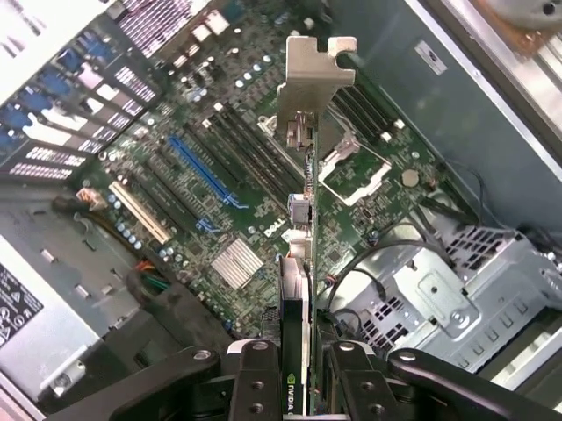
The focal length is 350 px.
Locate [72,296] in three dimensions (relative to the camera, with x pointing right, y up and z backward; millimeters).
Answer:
(-155, -62, -256)

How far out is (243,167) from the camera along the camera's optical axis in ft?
1.27

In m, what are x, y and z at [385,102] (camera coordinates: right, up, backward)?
(0.119, 0.127, -0.388)

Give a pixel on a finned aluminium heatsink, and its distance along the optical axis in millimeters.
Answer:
(236,263), 383 millimeters

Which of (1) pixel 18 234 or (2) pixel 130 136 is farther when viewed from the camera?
(2) pixel 130 136

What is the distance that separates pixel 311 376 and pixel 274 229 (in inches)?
10.44

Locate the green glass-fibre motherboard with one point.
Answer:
(262, 131)

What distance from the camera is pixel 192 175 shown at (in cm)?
38.7

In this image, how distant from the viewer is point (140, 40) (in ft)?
1.03

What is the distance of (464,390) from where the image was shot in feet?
0.27

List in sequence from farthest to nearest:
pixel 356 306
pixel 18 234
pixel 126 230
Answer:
pixel 356 306 → pixel 126 230 → pixel 18 234

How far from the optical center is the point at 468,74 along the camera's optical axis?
24.6 centimetres

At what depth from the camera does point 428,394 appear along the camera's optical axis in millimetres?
91

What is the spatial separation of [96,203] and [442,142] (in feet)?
1.22

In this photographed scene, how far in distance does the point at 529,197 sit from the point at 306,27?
0.28 m

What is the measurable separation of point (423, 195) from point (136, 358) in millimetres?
332

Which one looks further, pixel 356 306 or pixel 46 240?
pixel 356 306

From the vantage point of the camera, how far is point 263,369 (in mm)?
90

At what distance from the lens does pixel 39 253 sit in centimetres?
26.3
